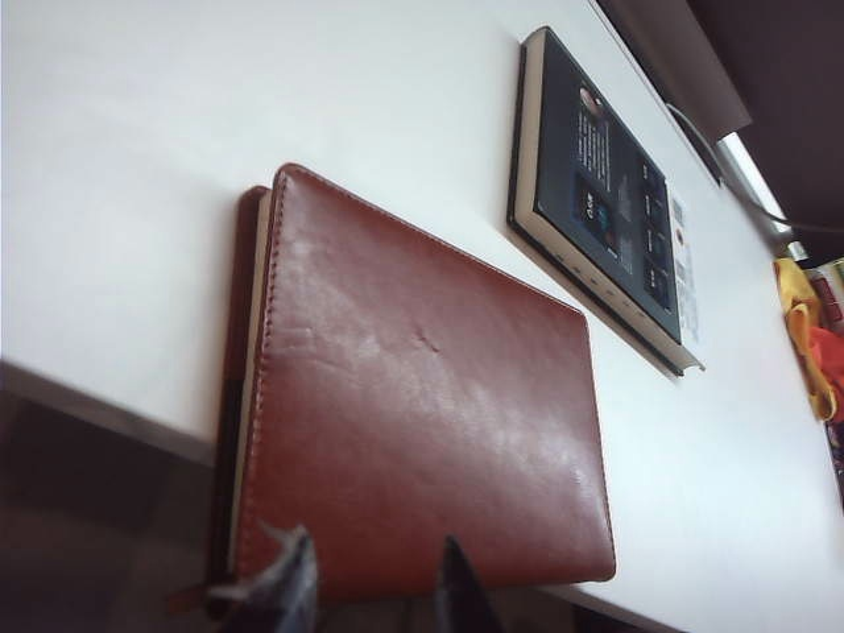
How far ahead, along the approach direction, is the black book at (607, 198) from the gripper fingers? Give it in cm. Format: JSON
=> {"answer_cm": 35.6}
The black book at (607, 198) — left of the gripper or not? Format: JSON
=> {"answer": false}
